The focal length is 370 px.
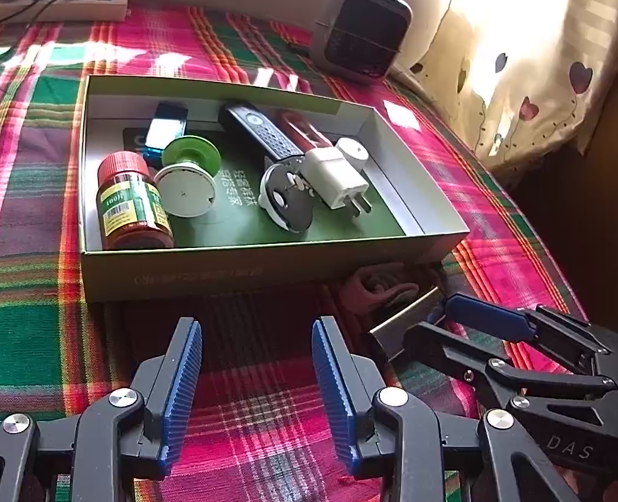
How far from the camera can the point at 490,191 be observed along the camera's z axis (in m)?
0.42

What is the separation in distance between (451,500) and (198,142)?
0.776ft

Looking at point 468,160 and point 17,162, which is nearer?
point 17,162

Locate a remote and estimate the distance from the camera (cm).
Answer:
[264,130], 23.5 cm

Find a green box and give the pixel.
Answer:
(267, 272)

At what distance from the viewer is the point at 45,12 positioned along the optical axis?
26.6 centimetres

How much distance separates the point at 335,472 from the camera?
0.14 metres

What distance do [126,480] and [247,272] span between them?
0.377 feet

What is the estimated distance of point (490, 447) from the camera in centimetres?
6.4

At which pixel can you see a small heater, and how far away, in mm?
(359,29), 395 mm

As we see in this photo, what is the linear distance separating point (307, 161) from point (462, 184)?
22.6 centimetres

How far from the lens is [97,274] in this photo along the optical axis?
0.12m

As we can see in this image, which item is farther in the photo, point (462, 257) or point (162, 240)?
point (462, 257)

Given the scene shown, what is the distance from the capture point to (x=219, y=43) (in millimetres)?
374

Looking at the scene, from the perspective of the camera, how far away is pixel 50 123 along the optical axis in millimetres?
187

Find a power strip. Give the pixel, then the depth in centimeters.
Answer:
(35, 8), 25.6 centimeters

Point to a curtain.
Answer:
(552,8)

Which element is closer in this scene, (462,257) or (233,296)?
(233,296)

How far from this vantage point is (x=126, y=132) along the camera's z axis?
0.21 m

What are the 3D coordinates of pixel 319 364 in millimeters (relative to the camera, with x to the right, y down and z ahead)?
(4, 35, 109)

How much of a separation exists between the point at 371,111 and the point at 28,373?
1.045ft

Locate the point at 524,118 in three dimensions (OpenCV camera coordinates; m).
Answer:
(0.435, -0.248, 0.597)

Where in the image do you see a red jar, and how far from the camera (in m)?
(132, 204), 0.138 m
